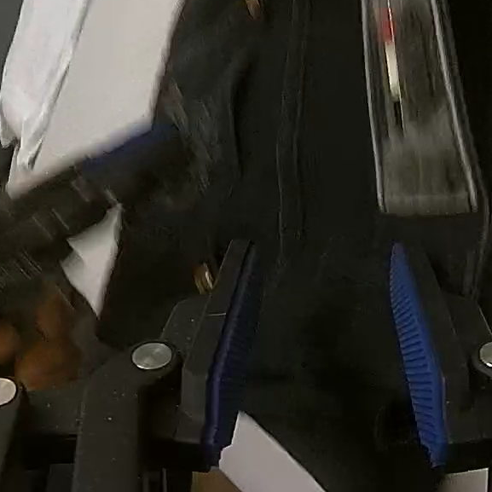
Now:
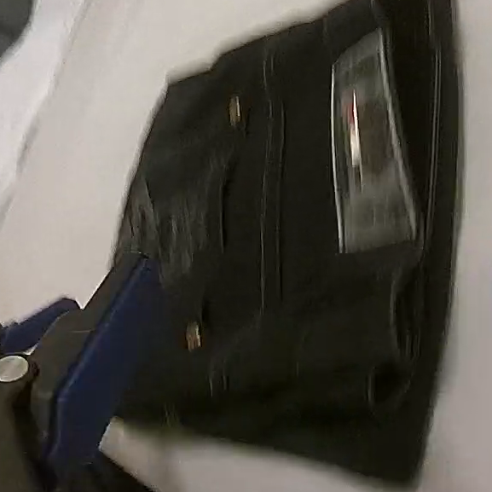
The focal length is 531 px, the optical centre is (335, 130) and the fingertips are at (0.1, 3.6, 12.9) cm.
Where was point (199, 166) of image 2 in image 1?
[220, 67]
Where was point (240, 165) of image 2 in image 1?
[257, 69]
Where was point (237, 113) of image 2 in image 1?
[254, 4]
